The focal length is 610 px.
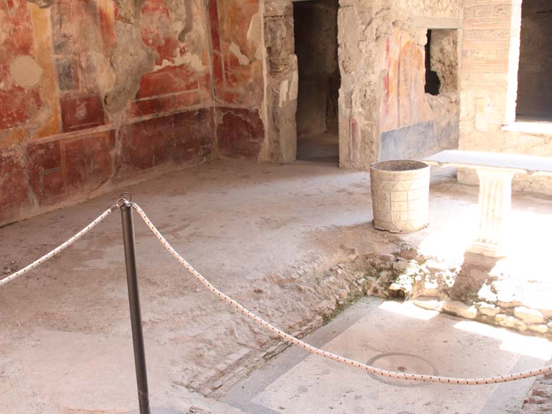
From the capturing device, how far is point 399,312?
4.44m

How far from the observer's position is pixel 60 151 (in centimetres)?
607

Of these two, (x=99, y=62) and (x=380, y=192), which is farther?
(x=99, y=62)

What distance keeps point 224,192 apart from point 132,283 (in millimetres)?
4152

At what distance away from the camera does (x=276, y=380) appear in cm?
361

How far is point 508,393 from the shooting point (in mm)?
3495

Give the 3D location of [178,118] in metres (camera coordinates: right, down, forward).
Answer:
(-1.21, -1.10, 7.49)

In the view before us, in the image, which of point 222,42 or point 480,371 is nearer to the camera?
point 480,371

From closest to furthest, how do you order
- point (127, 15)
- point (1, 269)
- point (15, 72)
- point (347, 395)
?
point (347, 395)
point (1, 269)
point (15, 72)
point (127, 15)

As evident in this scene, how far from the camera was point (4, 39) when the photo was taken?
544cm

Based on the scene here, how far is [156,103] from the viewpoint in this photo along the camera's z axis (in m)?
7.11

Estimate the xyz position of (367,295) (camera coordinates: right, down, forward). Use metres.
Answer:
(0.70, 0.68, 4.71)

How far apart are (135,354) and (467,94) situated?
4822 millimetres

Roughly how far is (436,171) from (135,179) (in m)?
3.58

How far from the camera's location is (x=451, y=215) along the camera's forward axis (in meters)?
5.60

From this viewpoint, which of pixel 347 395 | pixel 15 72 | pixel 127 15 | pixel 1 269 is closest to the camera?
pixel 347 395

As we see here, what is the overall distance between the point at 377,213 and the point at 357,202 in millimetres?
866

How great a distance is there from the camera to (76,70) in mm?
6125

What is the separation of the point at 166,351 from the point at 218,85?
5146 millimetres

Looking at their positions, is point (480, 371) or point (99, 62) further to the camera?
point (99, 62)

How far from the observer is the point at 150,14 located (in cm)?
690

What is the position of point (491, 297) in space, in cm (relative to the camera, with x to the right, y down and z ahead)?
(148, 62, 428)

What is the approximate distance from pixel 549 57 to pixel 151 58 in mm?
7425
